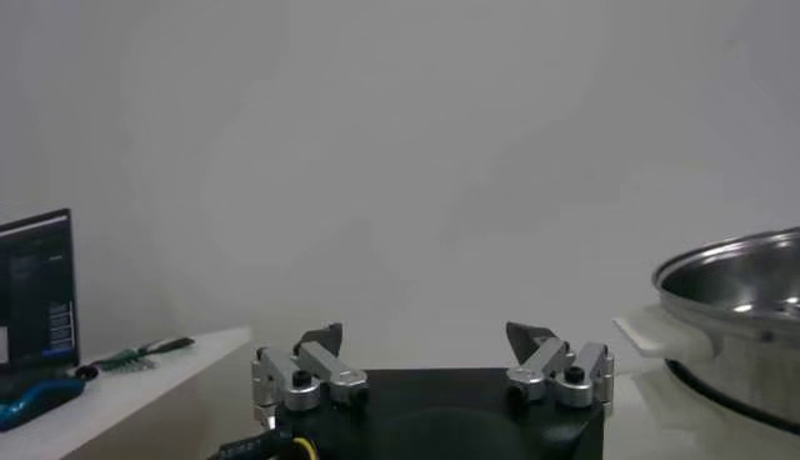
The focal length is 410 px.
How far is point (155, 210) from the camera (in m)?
0.77
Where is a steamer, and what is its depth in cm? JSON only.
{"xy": [736, 319], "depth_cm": 26.0}
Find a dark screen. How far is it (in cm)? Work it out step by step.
Location: (35, 294)
Edges: (31, 216), (42, 366)
Span in pixels = √((42 - 31)² + (366 - 216)²) = 150 px
Real span ≈ 23.8 cm
Distance from the camera = focal length × real span / span in pixels = 410 × 23.8 / 150 = 65.1 cm
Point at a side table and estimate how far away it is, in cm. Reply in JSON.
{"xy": [120, 389], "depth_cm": 46.6}
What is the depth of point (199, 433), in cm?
80.2
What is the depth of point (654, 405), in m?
0.33
